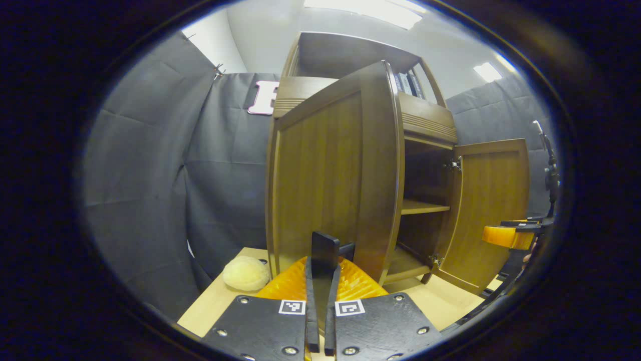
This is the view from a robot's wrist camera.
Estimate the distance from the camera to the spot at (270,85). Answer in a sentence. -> I'd say 94.9cm.
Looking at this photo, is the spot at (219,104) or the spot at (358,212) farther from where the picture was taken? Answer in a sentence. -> I think the spot at (219,104).
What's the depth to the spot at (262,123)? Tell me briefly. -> 93.6cm or so.
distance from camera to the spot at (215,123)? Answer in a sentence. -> I'd estimate 84.0cm.
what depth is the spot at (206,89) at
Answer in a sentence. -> The spot at (206,89) sits about 74.1cm away.
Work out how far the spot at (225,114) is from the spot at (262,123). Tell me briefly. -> Around 30.3cm.
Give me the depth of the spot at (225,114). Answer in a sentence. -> It's 86.5cm away.
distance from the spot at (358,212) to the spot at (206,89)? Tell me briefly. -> Around 130.7cm, point to point.
